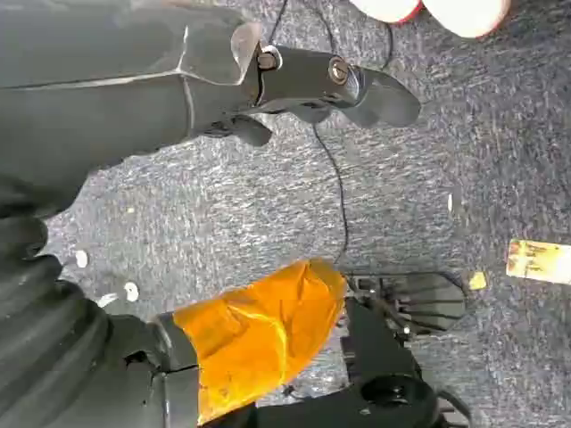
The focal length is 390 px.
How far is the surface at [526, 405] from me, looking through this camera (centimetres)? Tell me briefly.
I'd say 44.5 cm.
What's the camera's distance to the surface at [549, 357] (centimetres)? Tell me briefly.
Somewhere near 43.2 cm.
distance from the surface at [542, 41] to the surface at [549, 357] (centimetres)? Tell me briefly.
About 37.6 cm apart.
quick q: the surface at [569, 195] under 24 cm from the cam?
No.
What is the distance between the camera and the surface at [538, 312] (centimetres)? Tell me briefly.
43.8 cm.
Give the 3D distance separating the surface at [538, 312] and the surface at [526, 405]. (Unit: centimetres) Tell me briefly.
~11.9 cm
